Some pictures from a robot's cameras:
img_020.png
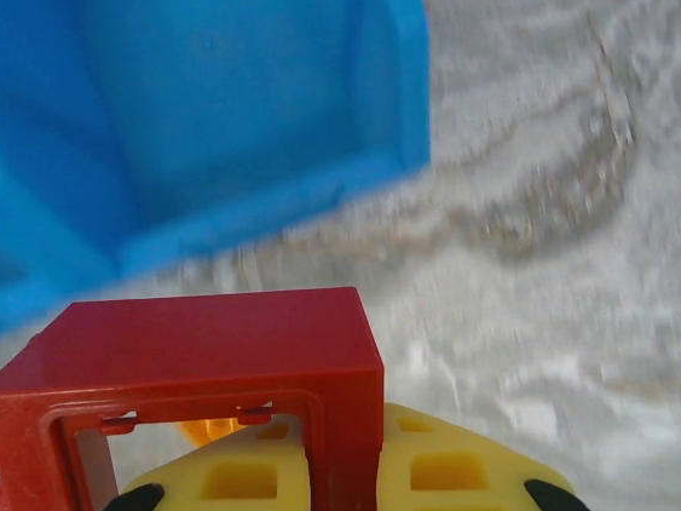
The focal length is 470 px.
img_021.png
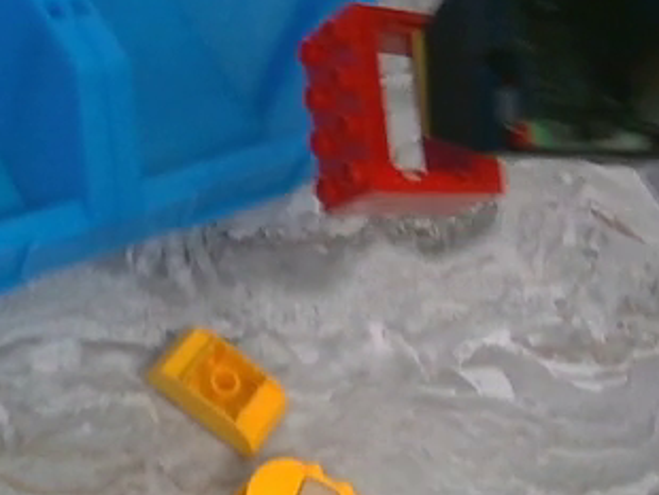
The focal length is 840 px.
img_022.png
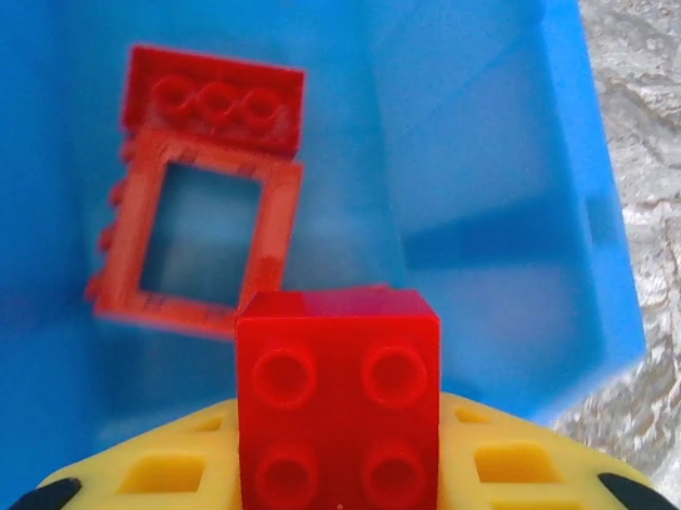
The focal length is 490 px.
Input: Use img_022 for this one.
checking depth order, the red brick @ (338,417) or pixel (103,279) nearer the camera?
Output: the red brick @ (338,417)
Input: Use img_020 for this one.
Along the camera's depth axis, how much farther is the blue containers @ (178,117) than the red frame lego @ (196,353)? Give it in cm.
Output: roughly 18.2 cm
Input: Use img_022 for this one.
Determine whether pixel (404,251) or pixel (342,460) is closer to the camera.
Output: pixel (342,460)
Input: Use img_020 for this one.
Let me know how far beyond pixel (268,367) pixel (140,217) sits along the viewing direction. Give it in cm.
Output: roughly 17.8 cm
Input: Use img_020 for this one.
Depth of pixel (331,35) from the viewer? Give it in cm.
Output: roughly 24.9 cm
